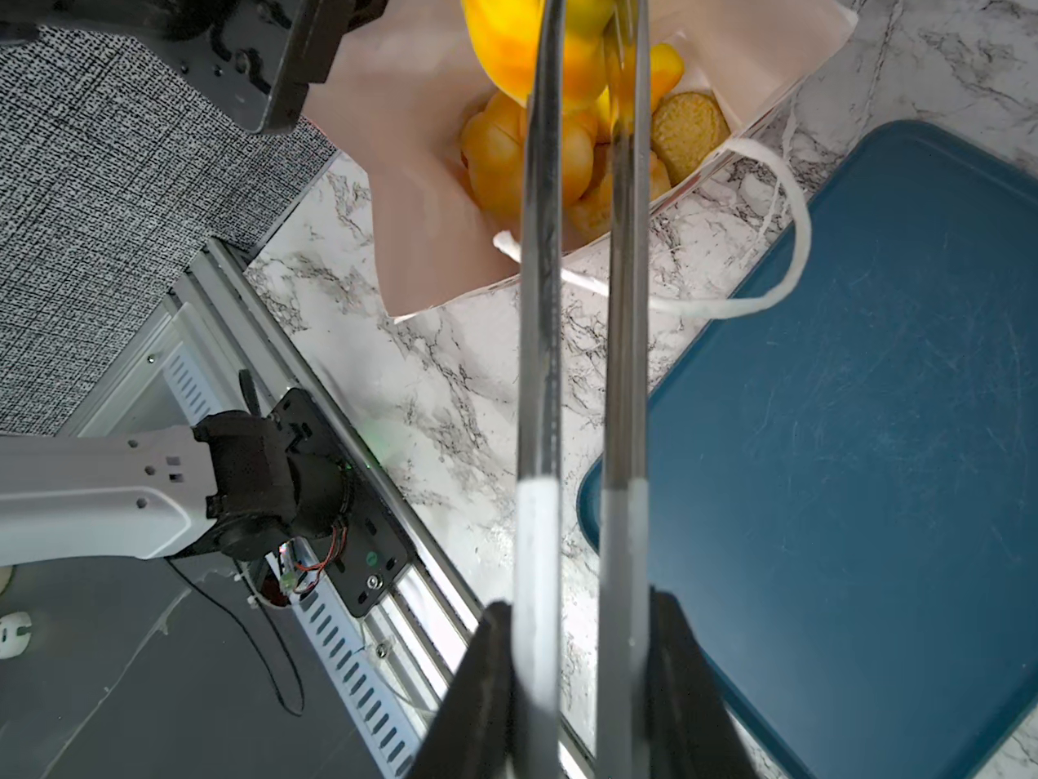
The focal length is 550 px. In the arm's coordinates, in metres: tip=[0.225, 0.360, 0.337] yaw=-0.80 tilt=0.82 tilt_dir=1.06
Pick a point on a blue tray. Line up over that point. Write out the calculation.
Blue tray: pixel (939, 448)
Where the gripper would land: (577, 636)
Error right in the picture ≈ 0.153 m
Error up in the picture ≈ 0.061 m
Picture right, in the arm's axes = (cos(yaw), sin(yaw)) = (cos(-0.80), sin(-0.80)) = (0.697, -0.717)
Picture up, in the arm's axes = (-sin(yaw), cos(yaw)) = (0.717, 0.697)
Move = error right × picture right + error up × picture up = 0.153 × (0.697, -0.717) + 0.061 × (0.717, 0.697) = (0.150, -0.067) m
Target = tip + move = (0.225, 0.360) + (0.150, -0.067) = (0.375, 0.293) m
Distance to move = √(0.150² + (-0.067)²) = 0.164 m
Lined up before the move (within 0.02 m)? 0.164 ≥ 0.02, so no
